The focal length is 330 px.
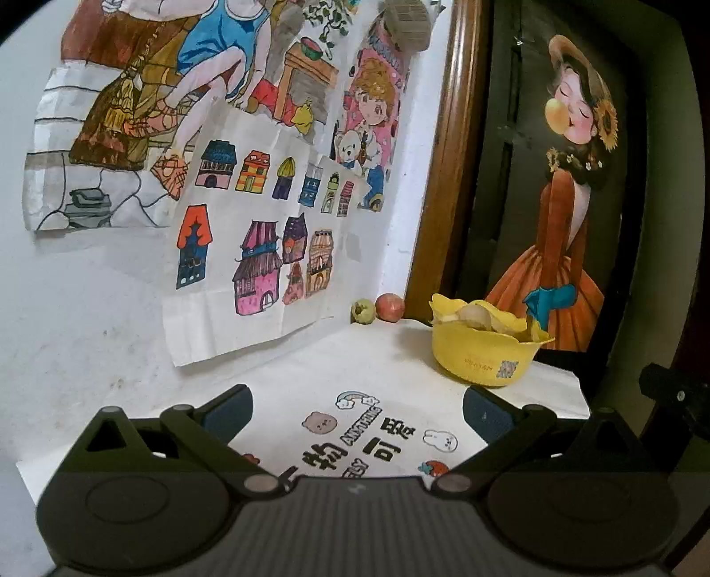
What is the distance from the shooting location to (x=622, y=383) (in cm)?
114.1

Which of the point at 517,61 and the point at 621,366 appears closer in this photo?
the point at 517,61

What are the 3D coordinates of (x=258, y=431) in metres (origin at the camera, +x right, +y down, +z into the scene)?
(-0.095, 0.119, 0.293)

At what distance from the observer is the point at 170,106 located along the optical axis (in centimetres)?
20.6

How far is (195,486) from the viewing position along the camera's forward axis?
54mm

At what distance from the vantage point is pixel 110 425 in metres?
0.073

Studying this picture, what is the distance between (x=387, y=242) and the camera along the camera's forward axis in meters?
0.776

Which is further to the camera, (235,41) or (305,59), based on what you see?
(305,59)

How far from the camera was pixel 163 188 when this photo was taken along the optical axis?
23.3cm

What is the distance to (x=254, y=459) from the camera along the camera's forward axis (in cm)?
25.3

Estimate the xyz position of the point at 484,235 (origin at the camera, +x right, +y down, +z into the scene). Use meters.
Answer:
(0.384, -0.218, 0.924)

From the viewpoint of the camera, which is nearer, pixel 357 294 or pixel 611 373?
pixel 357 294

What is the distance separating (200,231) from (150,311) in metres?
0.091

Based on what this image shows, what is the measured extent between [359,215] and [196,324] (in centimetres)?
38.4

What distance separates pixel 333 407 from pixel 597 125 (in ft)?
4.394

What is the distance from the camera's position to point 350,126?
475 mm

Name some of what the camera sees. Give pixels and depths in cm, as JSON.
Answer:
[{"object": "yellow scalloped bowl", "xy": [484, 355], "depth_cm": 43.4}, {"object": "red apple", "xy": [391, 306], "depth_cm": 72.0}, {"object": "small green fruit", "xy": [363, 311], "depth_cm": 67.0}]

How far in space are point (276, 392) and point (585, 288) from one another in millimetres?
1172
